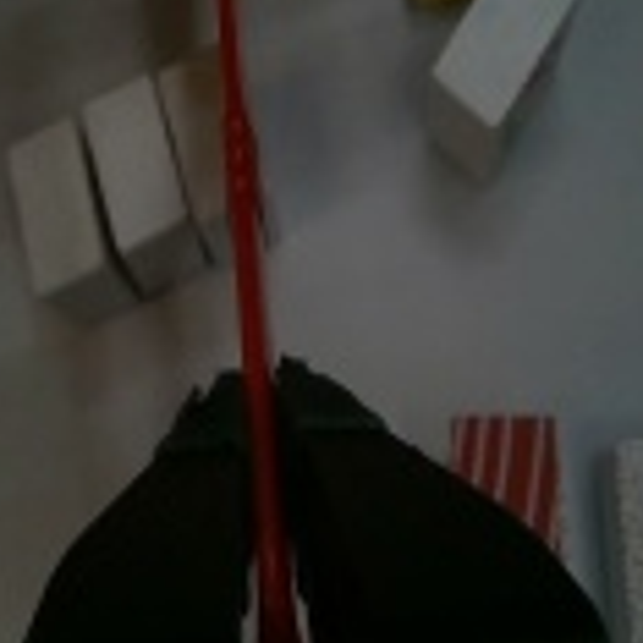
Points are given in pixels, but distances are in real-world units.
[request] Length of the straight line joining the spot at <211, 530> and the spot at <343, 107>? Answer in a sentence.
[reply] My estimate is 19 centimeters.
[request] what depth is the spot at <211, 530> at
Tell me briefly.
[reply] Looks like 9 centimeters.
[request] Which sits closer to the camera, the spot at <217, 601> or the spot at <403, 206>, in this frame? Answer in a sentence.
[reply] The spot at <217, 601> is closer.
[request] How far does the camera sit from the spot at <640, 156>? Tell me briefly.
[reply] 26 centimeters, roughly.
